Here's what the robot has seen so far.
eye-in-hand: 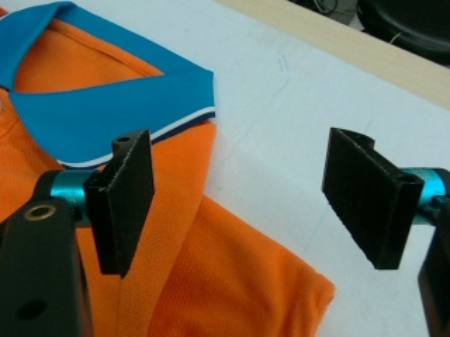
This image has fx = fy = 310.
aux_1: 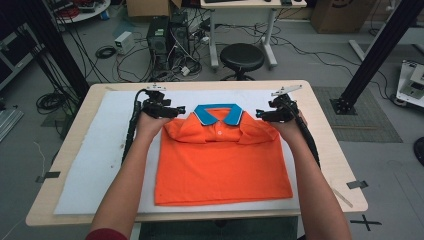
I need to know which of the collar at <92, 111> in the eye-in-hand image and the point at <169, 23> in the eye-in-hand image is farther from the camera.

The point at <169, 23> in the eye-in-hand image.

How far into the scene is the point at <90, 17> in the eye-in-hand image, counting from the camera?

25.7 centimeters.

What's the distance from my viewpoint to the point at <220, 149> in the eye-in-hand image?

21.0 centimeters.

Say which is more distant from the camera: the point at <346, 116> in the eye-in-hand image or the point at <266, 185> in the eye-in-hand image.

The point at <346, 116> in the eye-in-hand image.

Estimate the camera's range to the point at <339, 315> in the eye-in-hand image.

16.5 centimeters.

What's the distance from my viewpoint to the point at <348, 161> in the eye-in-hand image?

9.8 centimeters.

